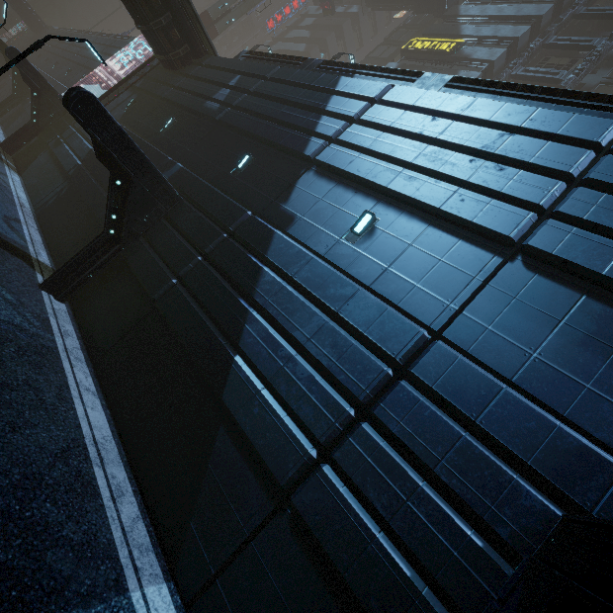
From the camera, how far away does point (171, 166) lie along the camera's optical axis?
12.0 m

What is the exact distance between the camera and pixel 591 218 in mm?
5536

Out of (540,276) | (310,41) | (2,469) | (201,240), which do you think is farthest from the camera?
(310,41)

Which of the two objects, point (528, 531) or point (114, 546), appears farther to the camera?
point (114, 546)

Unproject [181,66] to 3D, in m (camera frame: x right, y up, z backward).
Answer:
(-6.71, 12.85, -17.06)

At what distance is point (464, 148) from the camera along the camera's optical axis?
24.5ft

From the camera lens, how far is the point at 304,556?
4717 mm

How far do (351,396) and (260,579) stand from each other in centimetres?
303

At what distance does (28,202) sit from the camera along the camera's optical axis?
15417 millimetres

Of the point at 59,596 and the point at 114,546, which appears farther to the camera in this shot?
the point at 114,546

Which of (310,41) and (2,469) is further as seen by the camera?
(310,41)

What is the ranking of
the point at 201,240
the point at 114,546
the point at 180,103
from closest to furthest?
the point at 114,546 < the point at 201,240 < the point at 180,103

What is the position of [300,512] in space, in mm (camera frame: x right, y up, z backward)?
(-98, -3156, -4829)

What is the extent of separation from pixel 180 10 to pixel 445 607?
75.0 feet

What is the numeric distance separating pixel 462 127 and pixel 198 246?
24.7ft

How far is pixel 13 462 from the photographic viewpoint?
4.63 m

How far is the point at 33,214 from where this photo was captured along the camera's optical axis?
14572 mm

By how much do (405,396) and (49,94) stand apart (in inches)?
1072

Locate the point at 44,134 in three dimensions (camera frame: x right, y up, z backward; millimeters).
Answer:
(-16411, 10758, -20004)

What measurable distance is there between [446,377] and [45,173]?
21.7 metres

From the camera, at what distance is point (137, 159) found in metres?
9.09

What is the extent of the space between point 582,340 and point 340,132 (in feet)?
26.5

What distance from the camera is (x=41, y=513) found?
4.37 meters
